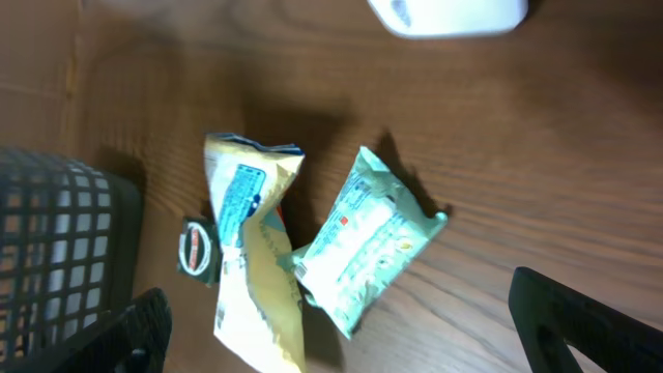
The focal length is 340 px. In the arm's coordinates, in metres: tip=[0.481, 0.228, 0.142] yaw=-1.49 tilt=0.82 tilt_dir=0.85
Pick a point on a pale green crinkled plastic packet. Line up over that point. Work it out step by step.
Pale green crinkled plastic packet: pixel (376, 233)
Spot straight below the gripper: (468, 263)
Offset right in the image ~ -0.050 m
Offset up in the image ~ 0.019 m
Image right, in the arm's axes = (cos(yaw), sin(yaw)) = (cos(-1.49), sin(-1.49)) = (0.081, -0.997)
Image up, in the arm's axes = (-sin(yaw), cos(yaw)) = (0.997, 0.081)
Move = offset right * image right + offset up * image up = -0.050 * (0.081, -0.997) + 0.019 * (0.997, 0.081) = (0.015, 0.051) m
Target = tip + move = (0.481, 0.228) + (0.015, 0.051) = (0.496, 0.279) m
Distance to move = sqrt(0.015**2 + 0.051**2) = 0.053 m
Lined up to begin with (within 0.02 m)? 0.053 >= 0.02, so no
